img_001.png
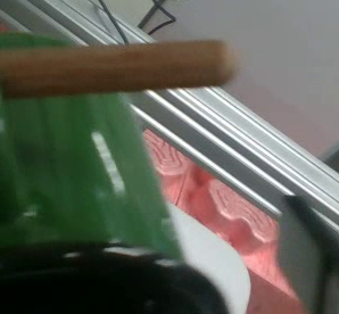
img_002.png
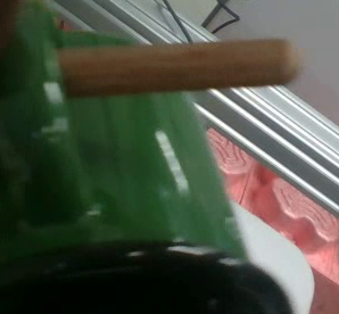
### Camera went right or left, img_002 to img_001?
right

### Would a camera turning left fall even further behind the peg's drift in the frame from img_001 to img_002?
yes

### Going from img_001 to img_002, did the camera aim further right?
no

